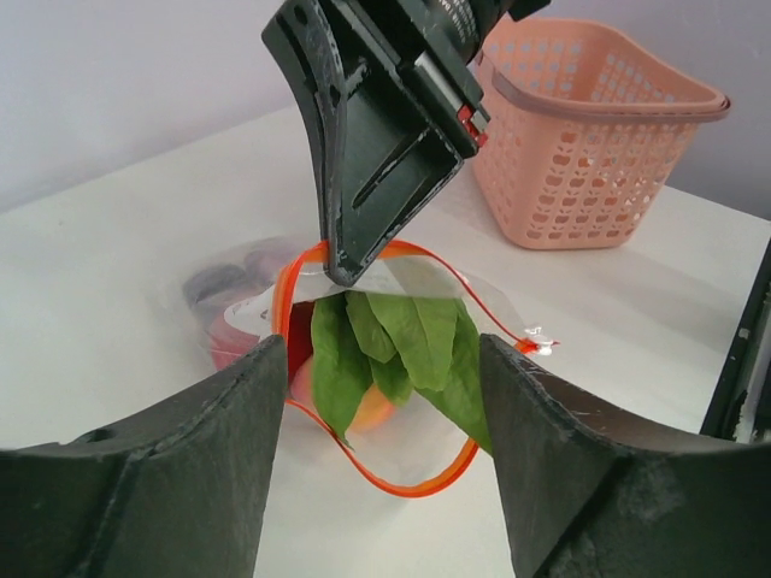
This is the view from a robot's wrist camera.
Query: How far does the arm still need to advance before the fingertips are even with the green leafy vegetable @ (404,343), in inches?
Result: 2.2 inches
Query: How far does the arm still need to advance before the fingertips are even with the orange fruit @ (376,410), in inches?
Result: 2.1 inches
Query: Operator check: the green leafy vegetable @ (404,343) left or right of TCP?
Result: Right
